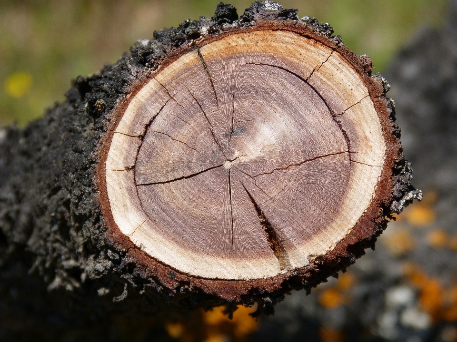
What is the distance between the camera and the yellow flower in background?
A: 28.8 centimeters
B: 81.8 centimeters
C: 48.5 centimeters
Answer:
C: 48.5 centimeters
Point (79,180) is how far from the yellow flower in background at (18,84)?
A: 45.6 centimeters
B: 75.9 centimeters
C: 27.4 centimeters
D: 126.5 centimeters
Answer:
C: 27.4 centimeters
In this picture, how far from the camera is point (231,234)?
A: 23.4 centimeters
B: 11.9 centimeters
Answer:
A: 23.4 centimeters
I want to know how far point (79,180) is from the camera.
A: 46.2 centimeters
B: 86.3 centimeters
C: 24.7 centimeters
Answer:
C: 24.7 centimeters
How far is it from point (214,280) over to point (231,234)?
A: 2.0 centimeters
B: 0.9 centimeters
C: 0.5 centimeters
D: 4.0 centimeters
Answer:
A: 2.0 centimeters
